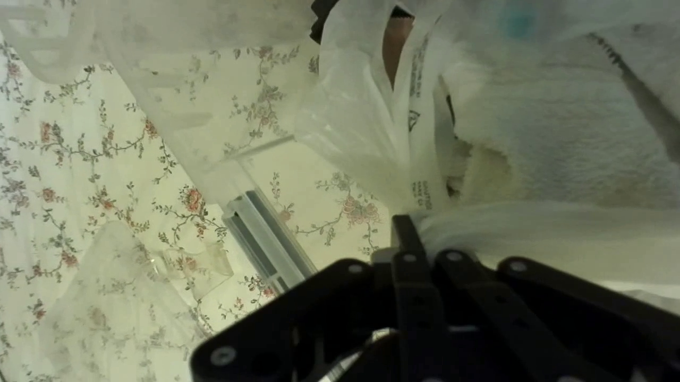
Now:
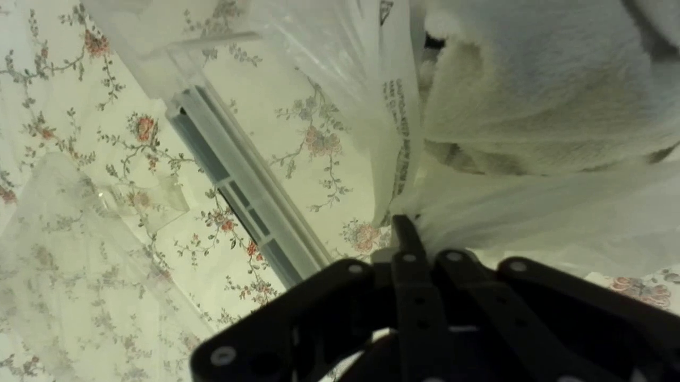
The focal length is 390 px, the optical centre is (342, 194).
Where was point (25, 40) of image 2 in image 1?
[95, 125]
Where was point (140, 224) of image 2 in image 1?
[187, 287]
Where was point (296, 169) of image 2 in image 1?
[335, 236]
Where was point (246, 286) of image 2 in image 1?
hidden
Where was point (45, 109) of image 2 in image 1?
[108, 183]
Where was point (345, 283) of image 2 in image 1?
on the gripper
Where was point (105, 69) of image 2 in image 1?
[162, 147]
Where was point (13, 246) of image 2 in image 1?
[71, 307]
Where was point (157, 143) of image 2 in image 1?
[205, 213]
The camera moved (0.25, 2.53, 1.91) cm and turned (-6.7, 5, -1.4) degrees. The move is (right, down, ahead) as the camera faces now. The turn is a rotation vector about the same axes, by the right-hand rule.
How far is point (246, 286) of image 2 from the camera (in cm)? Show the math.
In image 1: hidden, so can't triangulate
Depth by eye ≈ 54.3 cm
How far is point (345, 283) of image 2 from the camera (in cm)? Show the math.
In image 1: it moves with the camera, so can't triangulate
Depth by eye ≈ 11.2 cm
